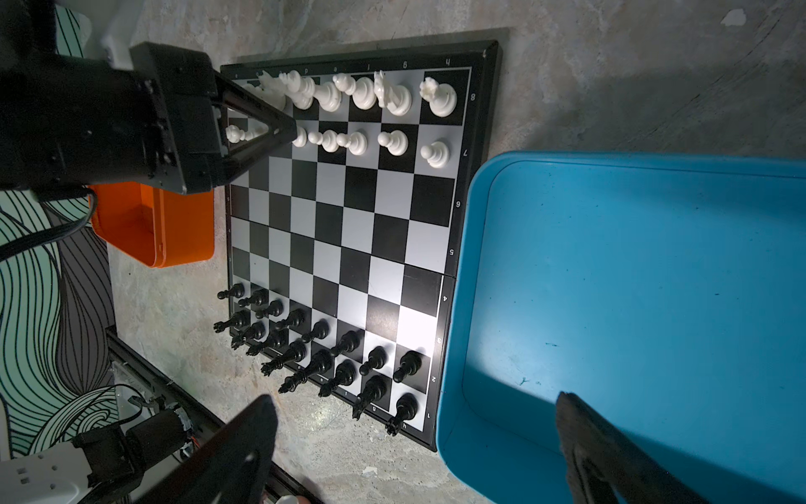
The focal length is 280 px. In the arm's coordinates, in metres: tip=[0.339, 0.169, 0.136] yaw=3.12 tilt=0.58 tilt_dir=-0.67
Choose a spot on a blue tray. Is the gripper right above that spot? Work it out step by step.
Blue tray: at (631, 284)
Where the gripper would land: (492, 301)
Offset right in the picture ≈ 0.081 m
Offset up in the picture ≈ 0.021 m
Picture right, in the arm's axes = (cos(yaw), sin(yaw)) = (cos(3.12), sin(3.12)) = (-1.000, 0.022)
Picture up, in the arm's axes = (-sin(yaw), cos(yaw)) = (-0.022, -1.000)
Move = offset right · picture right + offset up · picture up = 0.081 · (-1.000, 0.022) + 0.021 · (-0.022, -1.000) = (-0.081, -0.019) m
Target = tip + move = (0.339, 0.169) + (-0.081, -0.019) = (0.258, 0.150) m
Length of the move = √((-0.081)² + (-0.019)²) = 0.083 m
Lined up (within 0.02 m)? 0.083 ≥ 0.02, so no
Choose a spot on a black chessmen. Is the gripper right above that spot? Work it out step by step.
Black chessmen: at (409, 361)
Where the gripper would land: (492, 301)
Offset right in the picture ≈ -0.058 m
Offset up in the picture ≈ -0.049 m
Picture right, in the arm's axes = (cos(yaw), sin(yaw)) = (cos(3.12), sin(3.12)) = (-1.000, 0.022)
Picture up, in the arm's axes = (-sin(yaw), cos(yaw)) = (-0.022, -1.000)
Move = offset right · picture right + offset up · picture up = -0.058 · (-1.000, 0.022) + (-0.049) · (-0.022, -1.000) = (0.059, 0.048) m
Target = tip + move = (0.339, 0.169) + (0.059, 0.048) = (0.398, 0.217) m
Length of the move = √(0.059² + 0.048²) = 0.076 m
Lined up (within 0.02 m)? 0.076 ≥ 0.02, so no
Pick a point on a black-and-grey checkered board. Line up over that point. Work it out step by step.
Black-and-grey checkered board: at (345, 226)
Where the gripper would land: (492, 301)
Offset right in the picture ≈ -0.121 m
Offset up in the picture ≈ 0.048 m
Picture right, in the arm's axes = (cos(yaw), sin(yaw)) = (cos(3.12), sin(3.12)) = (-1.000, 0.022)
Picture up, in the arm's axes = (-sin(yaw), cos(yaw)) = (-0.022, -1.000)
Move = offset right · picture right + offset up · picture up = -0.121 · (-1.000, 0.022) + 0.048 · (-0.022, -1.000) = (0.120, -0.051) m
Target = tip + move = (0.339, 0.169) + (0.120, -0.051) = (0.459, 0.118) m
Length of the move = √(0.120² + (-0.051)²) = 0.130 m
Lined up before moving (within 0.02 m)? 0.130 ≥ 0.02, so no
